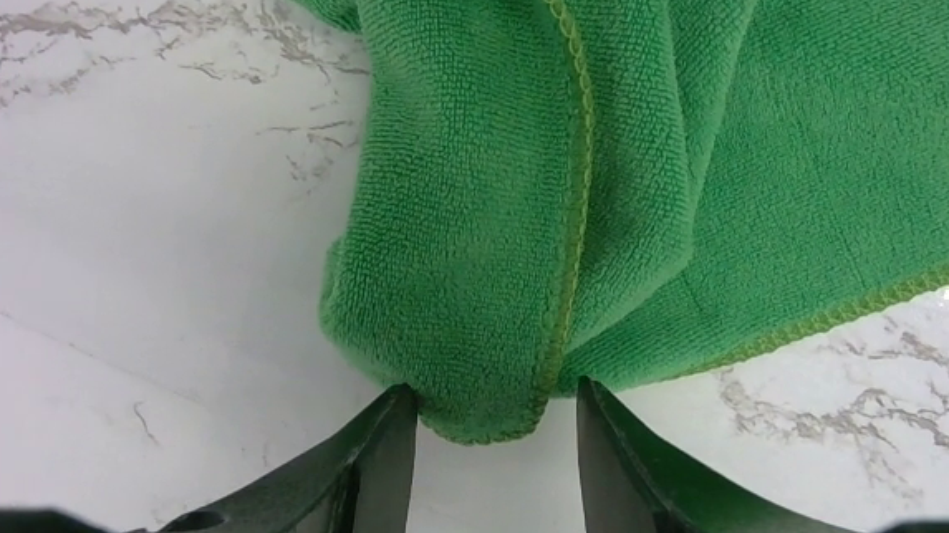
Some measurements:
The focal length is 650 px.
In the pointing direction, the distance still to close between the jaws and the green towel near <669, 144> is 3 centimeters.
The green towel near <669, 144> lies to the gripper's right.
